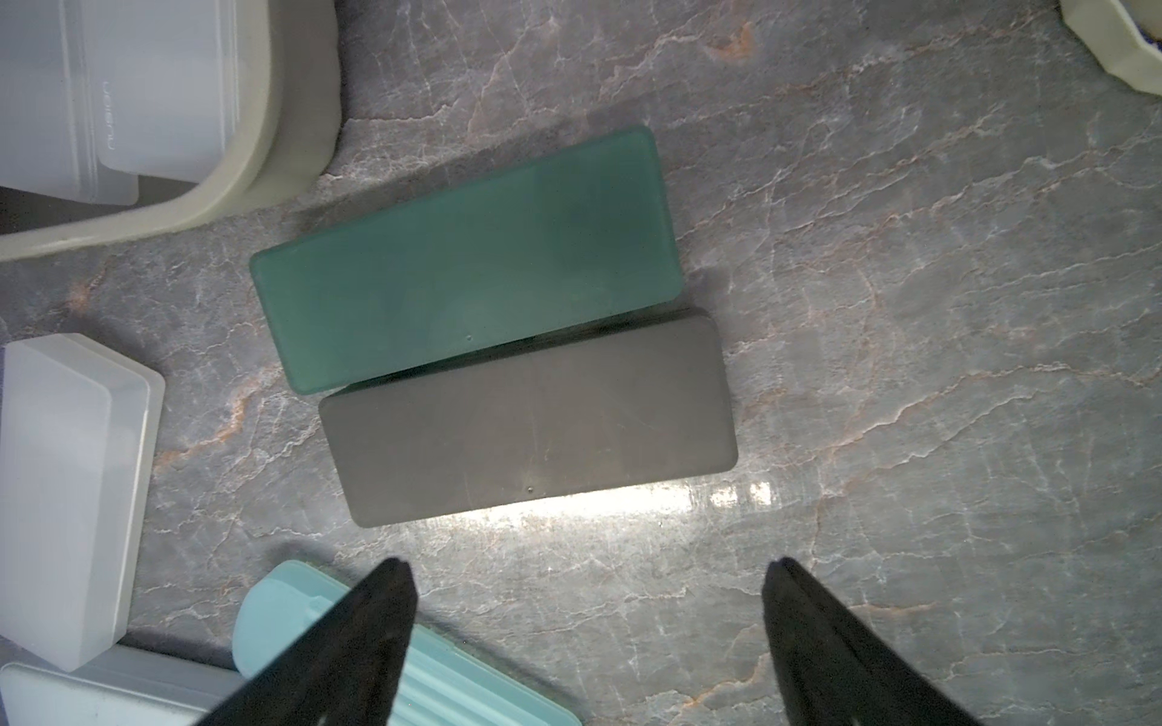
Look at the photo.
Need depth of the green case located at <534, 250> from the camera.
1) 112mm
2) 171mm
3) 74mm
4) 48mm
2
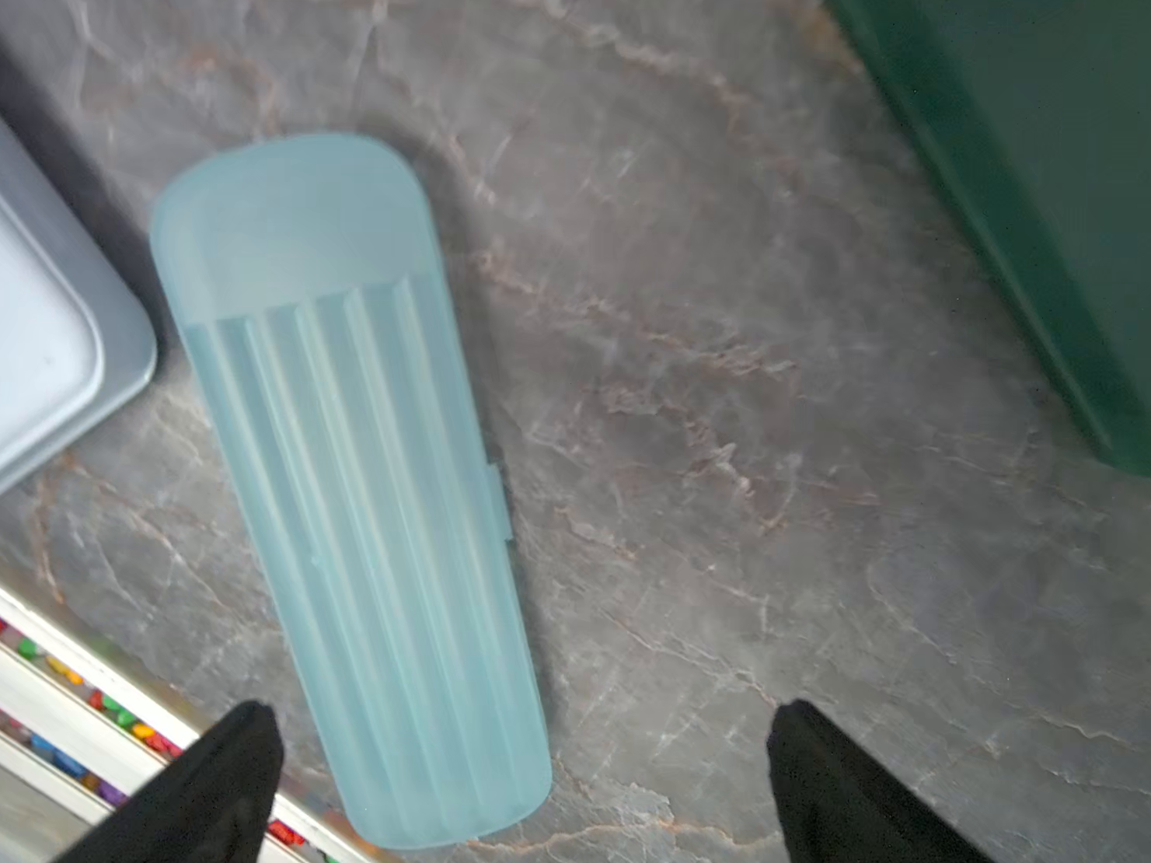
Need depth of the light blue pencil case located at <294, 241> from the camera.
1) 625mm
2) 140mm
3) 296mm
2
